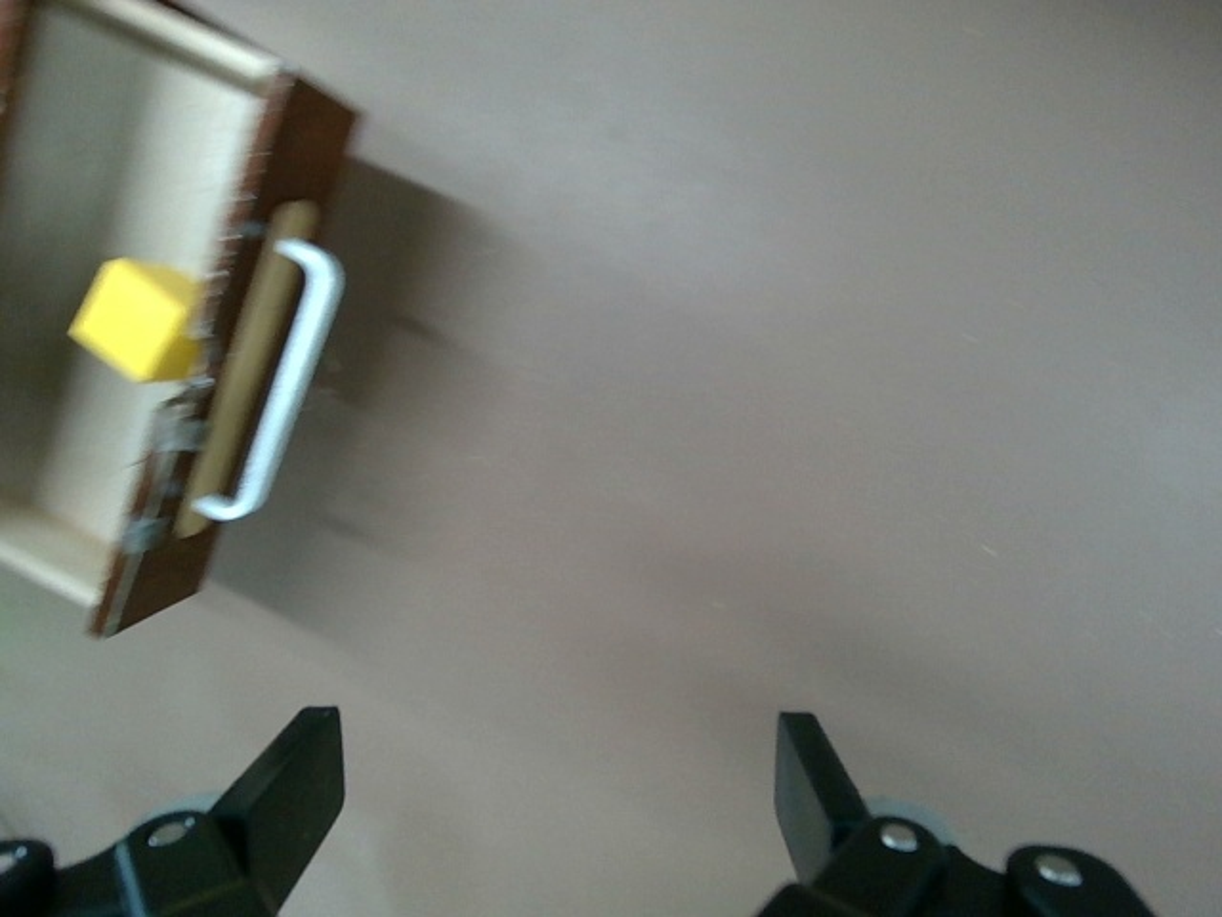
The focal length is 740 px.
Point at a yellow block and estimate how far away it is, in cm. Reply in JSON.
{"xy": [134, 319], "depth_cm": 39.9}
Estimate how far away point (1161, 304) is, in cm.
45.8
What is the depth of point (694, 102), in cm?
49.0
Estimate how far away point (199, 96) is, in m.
0.424
